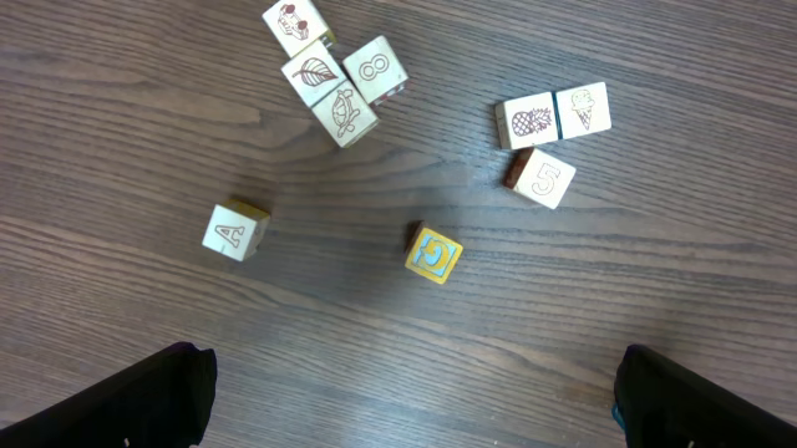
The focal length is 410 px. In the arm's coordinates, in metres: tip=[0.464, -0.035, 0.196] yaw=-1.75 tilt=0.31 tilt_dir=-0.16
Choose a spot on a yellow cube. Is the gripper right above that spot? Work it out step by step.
Yellow cube: pixel (436, 250)
Going straight down, the gripper lands at: (401, 230)
Offset right in the image: about 0.023 m
Offset up in the image: about -0.008 m
Image right, in the arm's axes = (cos(yaw), sin(yaw)) = (cos(-1.75), sin(-1.75)) = (-0.178, -0.984)
Image up, in the arm's axes = (-sin(yaw), cos(yaw)) = (0.984, -0.178)
Move = offset right * image right + offset up * image up = 0.023 * (-0.178, -0.984) + (-0.008) * (0.984, -0.178) = (-0.012, -0.021) m
Goal = tip + move = (0.464, -0.035) + (-0.012, -0.021) = (0.452, -0.056) m
Distance to move = sqrt((-0.012)^2 + (-0.021)^2) = 0.024 m
Lined up (within 0.02 m)? 0.024 >= 0.02, so no
